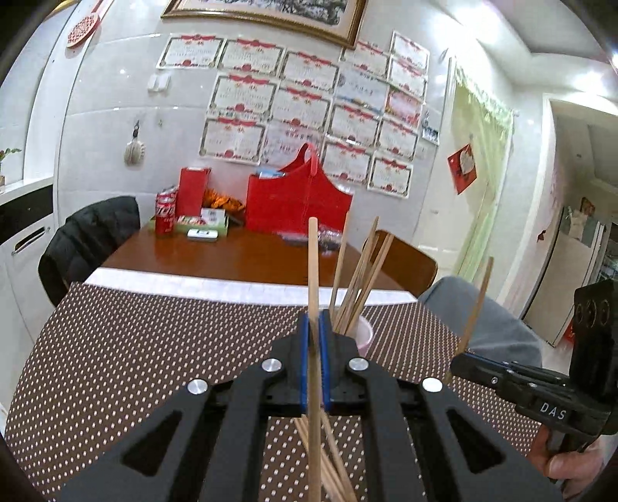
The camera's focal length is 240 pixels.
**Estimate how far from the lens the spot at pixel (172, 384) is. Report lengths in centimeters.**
It's 23.2 centimeters away.

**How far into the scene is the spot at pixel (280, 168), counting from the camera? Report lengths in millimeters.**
It's 1007 millimeters away.

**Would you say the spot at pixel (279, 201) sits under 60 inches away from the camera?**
yes

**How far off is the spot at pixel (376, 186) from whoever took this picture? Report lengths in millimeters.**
Close to 1182 millimeters.

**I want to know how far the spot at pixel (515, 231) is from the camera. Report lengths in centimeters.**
147.0 centimeters from the camera.

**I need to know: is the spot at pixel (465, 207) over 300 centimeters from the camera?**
no

